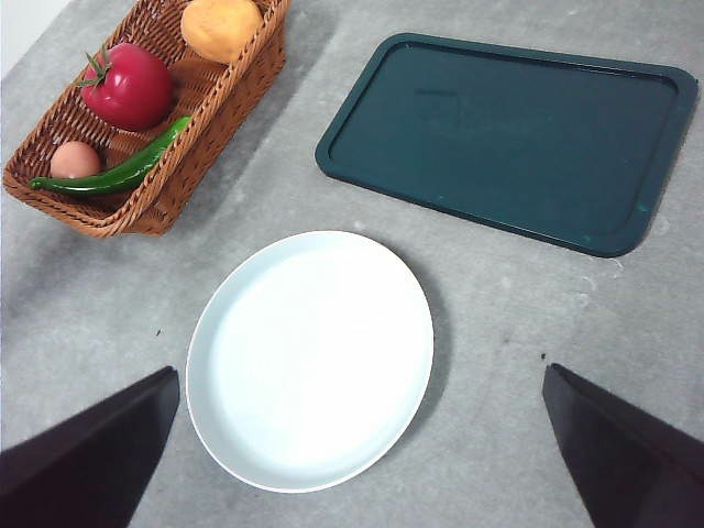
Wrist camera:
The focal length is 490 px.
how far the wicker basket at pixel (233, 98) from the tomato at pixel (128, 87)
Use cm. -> 10.6 cm
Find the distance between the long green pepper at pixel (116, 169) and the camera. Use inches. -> 17.9 in
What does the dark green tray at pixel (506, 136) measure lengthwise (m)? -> 0.268 m
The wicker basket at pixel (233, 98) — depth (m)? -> 0.460 m
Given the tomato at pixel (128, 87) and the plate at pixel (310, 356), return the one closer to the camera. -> the plate
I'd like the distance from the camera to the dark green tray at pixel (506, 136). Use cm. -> 39.0 cm
